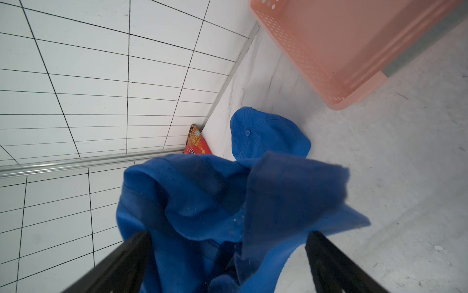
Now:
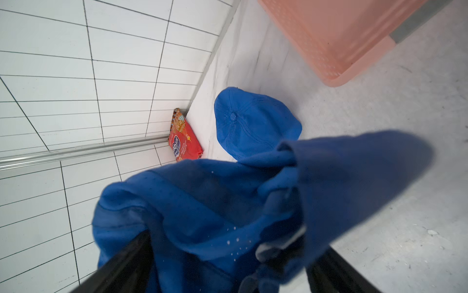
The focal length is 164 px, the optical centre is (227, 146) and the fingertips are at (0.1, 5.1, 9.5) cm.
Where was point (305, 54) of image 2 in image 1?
[311, 82]
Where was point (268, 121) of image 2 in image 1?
[280, 138]
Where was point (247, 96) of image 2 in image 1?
[260, 115]
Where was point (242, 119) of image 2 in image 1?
[256, 135]
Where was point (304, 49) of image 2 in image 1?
[311, 78]
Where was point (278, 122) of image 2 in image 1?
[289, 139]
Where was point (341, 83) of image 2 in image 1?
[344, 107]
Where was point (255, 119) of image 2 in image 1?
[268, 135]
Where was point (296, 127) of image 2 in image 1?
[304, 144]
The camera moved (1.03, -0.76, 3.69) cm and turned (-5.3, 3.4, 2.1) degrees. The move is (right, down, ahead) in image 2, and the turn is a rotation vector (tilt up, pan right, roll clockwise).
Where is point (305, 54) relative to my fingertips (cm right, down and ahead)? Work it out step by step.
Same point in image 1: (311, 82)
Lens distortion: small
Corrected for the turn = (311, 82) rotated by (5.3, -3.4, -2.1) degrees = (300, 63)
Shift in y = 63 - 54 = 9 px, too small to triangulate
Depth by eye ~ 21.6 cm
Right of the camera ~ 10.3 cm
Down from the camera ~ -11.4 cm
From the fingertips = (right, down, depth) - fingertips = (10.3, -11.4, 21.6) - (0.1, 5.1, 9.5) = (10.2, -16.5, 12.1) cm
Would closing now pinch that exact spot? no
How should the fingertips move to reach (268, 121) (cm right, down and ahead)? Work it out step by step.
Same point in image 1: (280, 138)
Lens distortion: small
Corrected for the turn = (280, 138) rotated by (5.3, -3.4, -2.1) degrees = (269, 121)
Shift in x = 269 - 268 = 1 px, too small to triangulate
Depth by eye ~ 30.0 cm
Right of the camera ~ 7.6 cm
Down from the camera ~ -4.3 cm
From the fingertips = (right, down, depth) - fingertips = (7.6, -4.3, 30.0) - (0.1, 5.1, 9.5) = (7.5, -9.4, 20.5) cm
Would closing now pinch that exact spot? no
